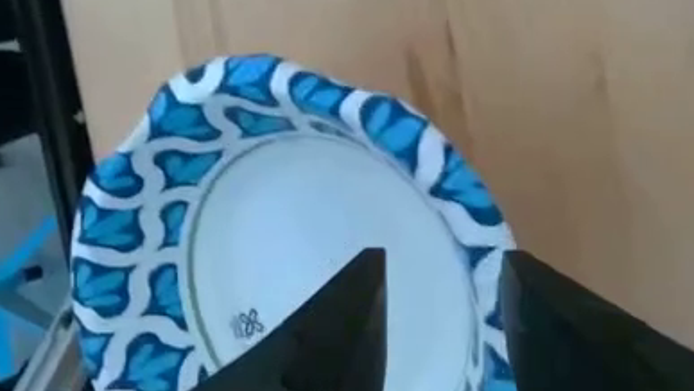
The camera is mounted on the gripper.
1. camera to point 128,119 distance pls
26.4 centimetres
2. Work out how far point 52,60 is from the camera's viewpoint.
27.4 centimetres
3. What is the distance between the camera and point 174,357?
25.1 centimetres
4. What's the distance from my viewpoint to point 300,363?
6.4 centimetres
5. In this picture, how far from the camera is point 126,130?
26.6 centimetres
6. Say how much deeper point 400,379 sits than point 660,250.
4.8 centimetres
